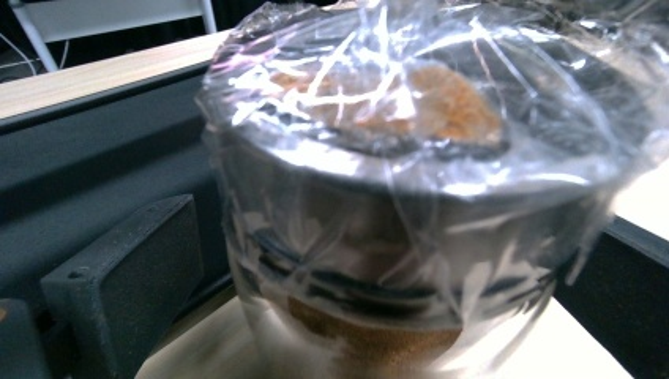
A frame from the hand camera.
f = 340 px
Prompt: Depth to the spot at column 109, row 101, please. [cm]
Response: Somewhere near 24 centimeters.

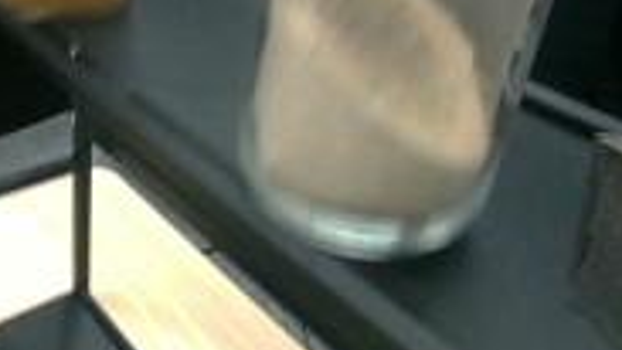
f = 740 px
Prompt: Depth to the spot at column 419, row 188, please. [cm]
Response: Somewhere near 18 centimeters.

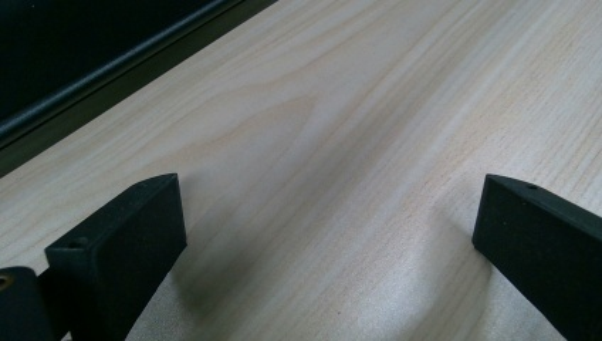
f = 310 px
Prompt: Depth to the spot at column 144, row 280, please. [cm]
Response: Somewhere near 8 centimeters.

